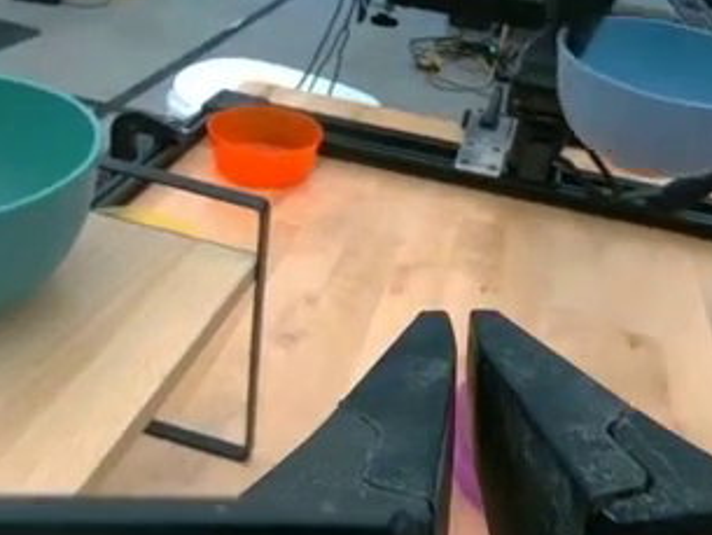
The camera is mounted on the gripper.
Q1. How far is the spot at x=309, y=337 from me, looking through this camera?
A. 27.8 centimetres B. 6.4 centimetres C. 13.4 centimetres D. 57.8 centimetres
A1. D

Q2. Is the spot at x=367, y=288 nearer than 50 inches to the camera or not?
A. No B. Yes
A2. B

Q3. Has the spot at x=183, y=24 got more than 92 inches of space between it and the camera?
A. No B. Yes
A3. B

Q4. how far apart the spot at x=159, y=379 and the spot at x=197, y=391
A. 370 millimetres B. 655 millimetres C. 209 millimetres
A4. C

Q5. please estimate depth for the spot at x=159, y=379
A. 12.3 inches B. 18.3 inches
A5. A

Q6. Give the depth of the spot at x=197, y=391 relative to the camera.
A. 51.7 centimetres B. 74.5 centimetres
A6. A

